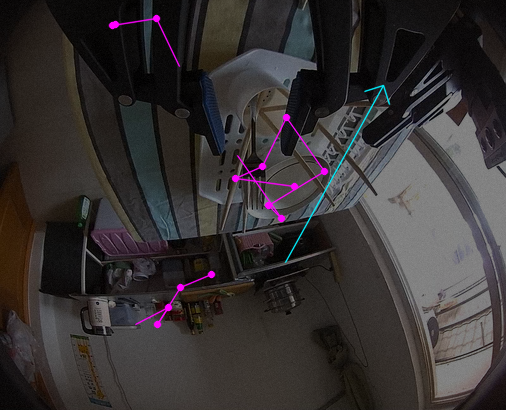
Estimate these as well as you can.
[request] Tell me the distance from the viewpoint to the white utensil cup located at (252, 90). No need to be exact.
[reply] 17 centimetres.
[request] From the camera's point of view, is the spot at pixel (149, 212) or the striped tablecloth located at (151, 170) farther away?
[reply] The spot at pixel (149, 212).
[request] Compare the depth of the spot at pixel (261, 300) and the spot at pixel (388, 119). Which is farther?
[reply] The spot at pixel (261, 300).
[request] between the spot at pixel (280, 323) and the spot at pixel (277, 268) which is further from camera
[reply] The spot at pixel (280, 323).
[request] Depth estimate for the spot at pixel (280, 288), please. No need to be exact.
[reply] 121 centimetres.
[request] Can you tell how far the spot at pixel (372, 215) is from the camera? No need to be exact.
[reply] 114 centimetres.
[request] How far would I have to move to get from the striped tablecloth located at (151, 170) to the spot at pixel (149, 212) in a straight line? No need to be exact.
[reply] 12 centimetres.
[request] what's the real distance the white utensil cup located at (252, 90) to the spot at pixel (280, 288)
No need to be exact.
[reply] 128 centimetres.
